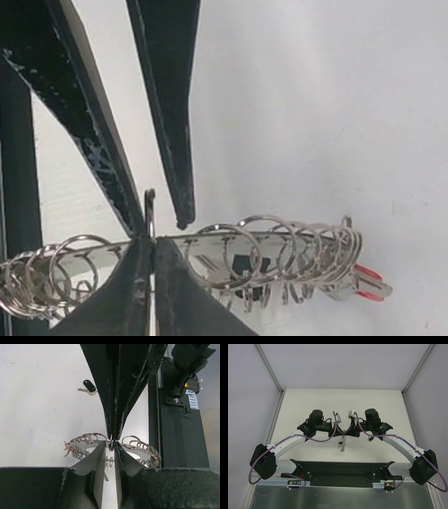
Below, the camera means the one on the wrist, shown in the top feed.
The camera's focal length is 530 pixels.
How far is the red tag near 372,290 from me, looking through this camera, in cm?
About 31.4cm from the camera.
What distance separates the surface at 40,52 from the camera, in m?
It's roughly 0.106m from the lens.
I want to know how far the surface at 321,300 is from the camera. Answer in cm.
Roughly 31.6cm from the viewpoint.
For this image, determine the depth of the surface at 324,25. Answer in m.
That's 0.377m.
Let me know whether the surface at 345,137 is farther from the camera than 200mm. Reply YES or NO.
YES
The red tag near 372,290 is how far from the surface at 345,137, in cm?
It comes to 9.6cm.
